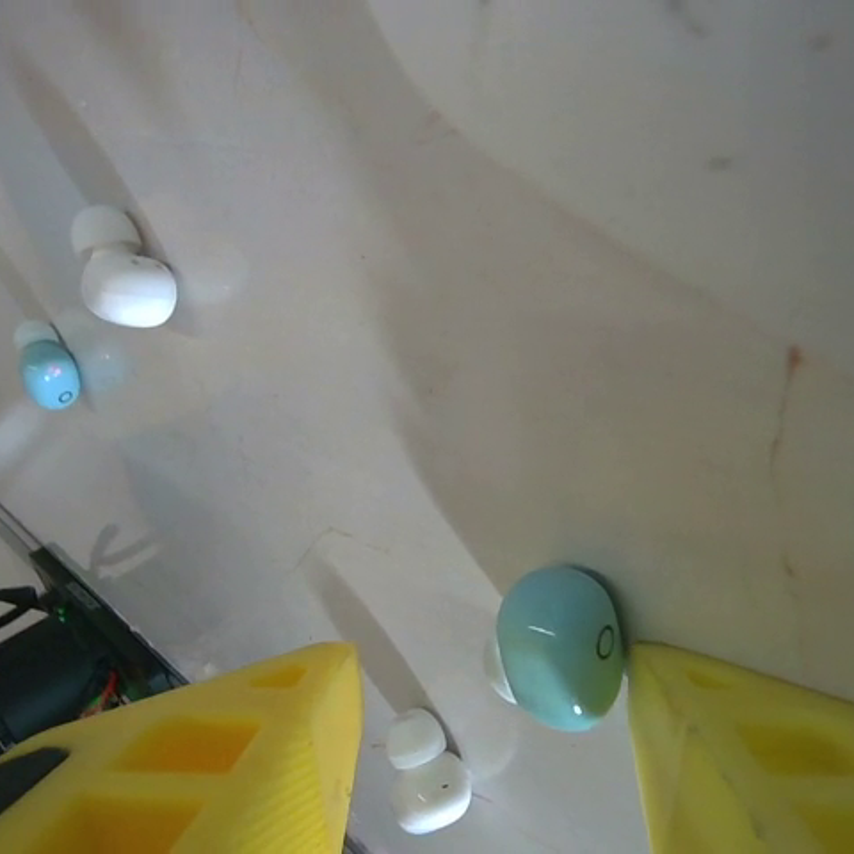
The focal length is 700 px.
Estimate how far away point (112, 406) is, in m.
0.211
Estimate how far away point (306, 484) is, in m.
0.139
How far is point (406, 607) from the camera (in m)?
0.132
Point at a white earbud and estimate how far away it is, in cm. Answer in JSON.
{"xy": [127, 285], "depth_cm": 13.1}
